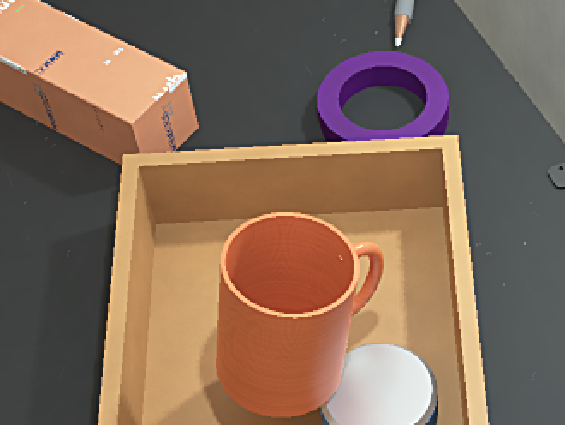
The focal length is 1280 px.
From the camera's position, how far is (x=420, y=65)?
44.11 inches

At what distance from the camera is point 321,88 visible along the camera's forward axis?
1115mm

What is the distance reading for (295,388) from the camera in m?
0.861

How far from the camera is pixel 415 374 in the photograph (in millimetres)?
908

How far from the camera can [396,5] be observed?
3.899ft

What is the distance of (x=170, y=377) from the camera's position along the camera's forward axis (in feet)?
3.182

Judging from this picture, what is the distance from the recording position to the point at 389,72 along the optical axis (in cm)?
113.0

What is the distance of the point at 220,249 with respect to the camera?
3.419 feet
